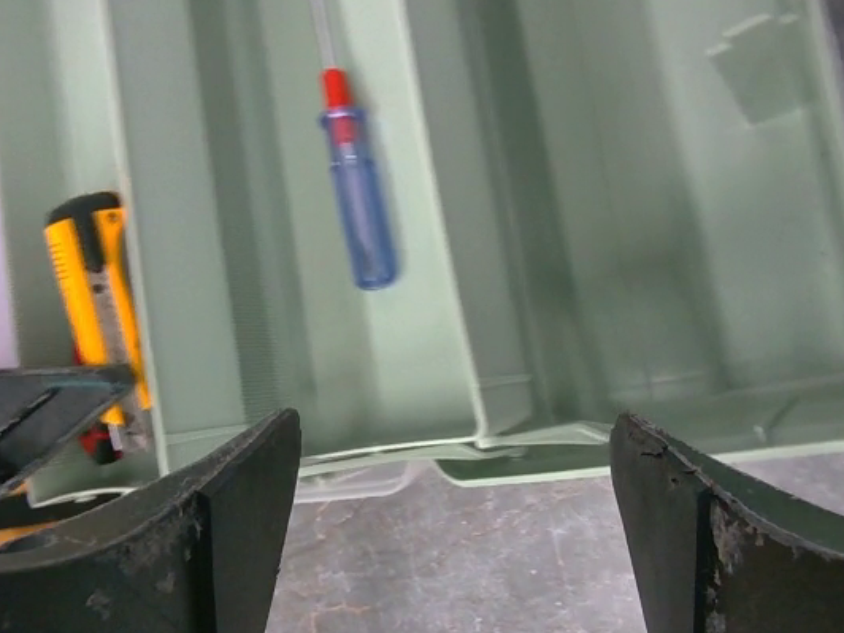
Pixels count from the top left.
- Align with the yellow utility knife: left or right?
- Left.
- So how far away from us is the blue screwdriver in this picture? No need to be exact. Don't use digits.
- Thirty-two centimetres.
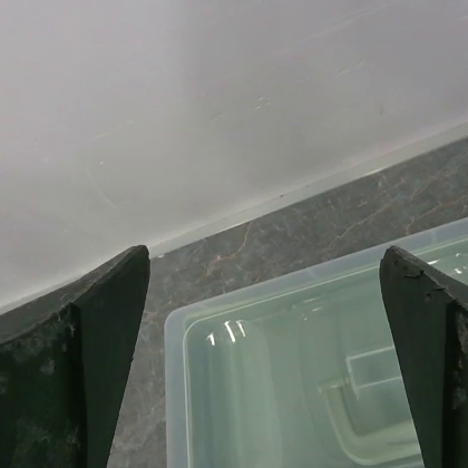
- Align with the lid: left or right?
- Right.
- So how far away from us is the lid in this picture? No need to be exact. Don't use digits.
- Thirty-four centimetres.
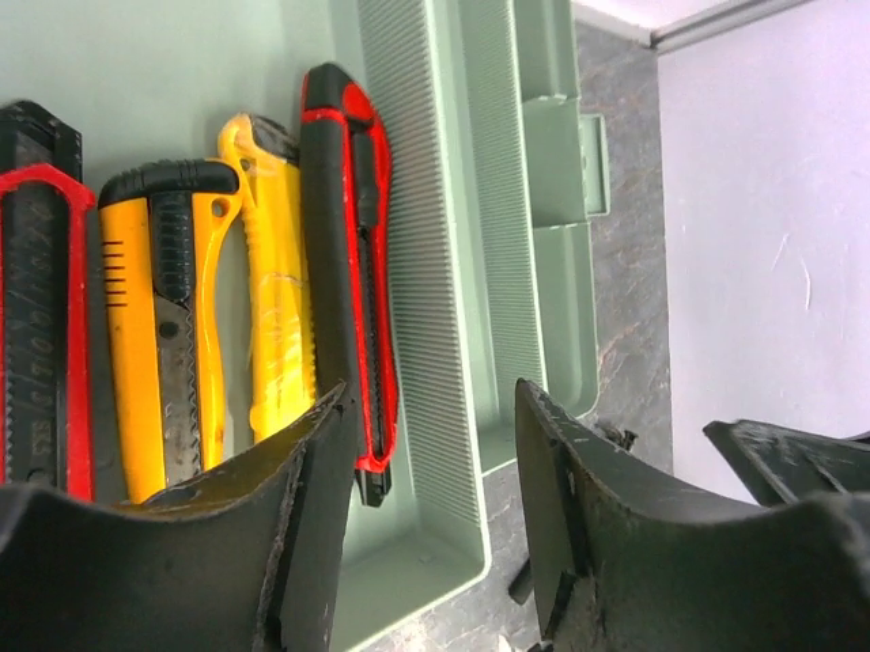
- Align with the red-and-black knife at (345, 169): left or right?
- Left.
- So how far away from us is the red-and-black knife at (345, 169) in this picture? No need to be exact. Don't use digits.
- Eighteen centimetres.
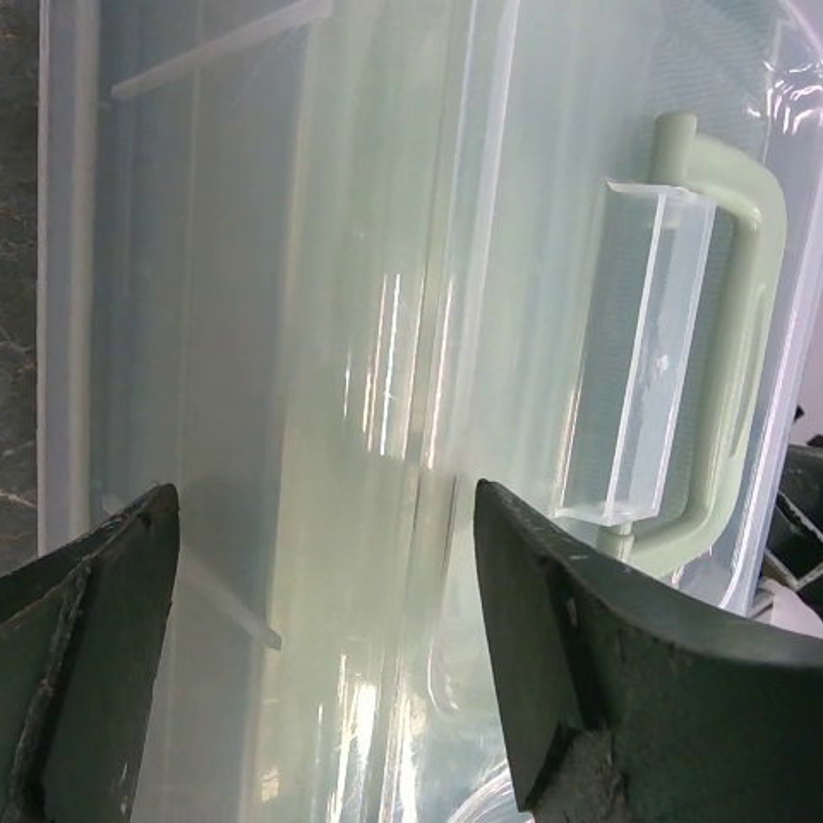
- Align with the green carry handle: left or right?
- Right.
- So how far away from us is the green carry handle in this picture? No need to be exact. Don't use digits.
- Twenty centimetres.
